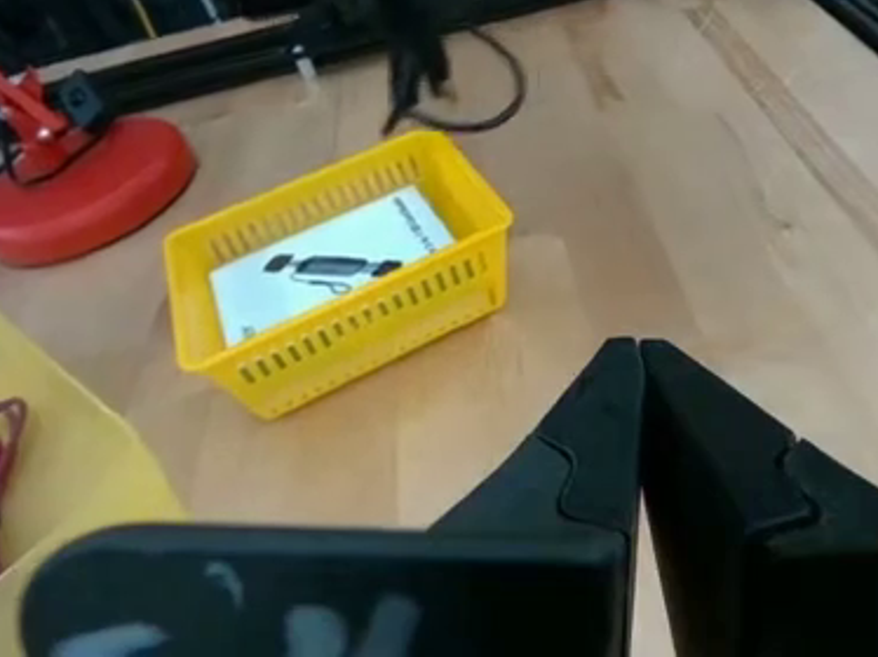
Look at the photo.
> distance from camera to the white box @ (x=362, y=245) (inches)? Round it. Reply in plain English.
From the viewpoint of this photo, the white box @ (x=362, y=245) is 15 in away.
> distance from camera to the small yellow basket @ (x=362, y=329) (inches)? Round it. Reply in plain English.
From the viewpoint of this photo, the small yellow basket @ (x=362, y=329) is 13 in away.
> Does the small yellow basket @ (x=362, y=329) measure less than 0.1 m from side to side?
no
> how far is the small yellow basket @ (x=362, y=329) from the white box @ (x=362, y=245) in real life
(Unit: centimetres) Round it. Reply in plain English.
The Euclidean distance from the white box @ (x=362, y=245) to the small yellow basket @ (x=362, y=329) measures 6 cm.
